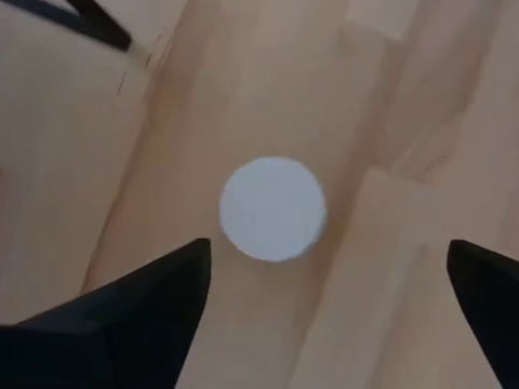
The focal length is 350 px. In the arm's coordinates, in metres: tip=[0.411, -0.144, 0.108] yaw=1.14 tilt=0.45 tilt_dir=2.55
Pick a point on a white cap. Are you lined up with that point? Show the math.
White cap: at (271, 209)
Going straight down, the gripper lands at: (307, 245)
Offset right in the image ≈ -0.021 m
Offset up in the image ≈ 0.018 m
Image right, in the arm's axes = (cos(yaw), sin(yaw)) = (cos(1.14), sin(1.14)) = (0.418, 0.909)
Image up, in the arm's axes = (-sin(yaw), cos(yaw)) = (-0.909, 0.418)
Move = offset right · image right + offset up · image up = -0.021 · (0.418, 0.909) + 0.018 · (-0.909, 0.418) = (-0.025, -0.012) m
Goal = tip + move = (0.411, -0.144) + (-0.025, -0.012) = (0.386, -0.156) m
Distance to move = √((-0.025)² + (-0.012)²) = 0.028 m
Lined up (within 0.02 m)? 0.028 ≥ 0.02, so no
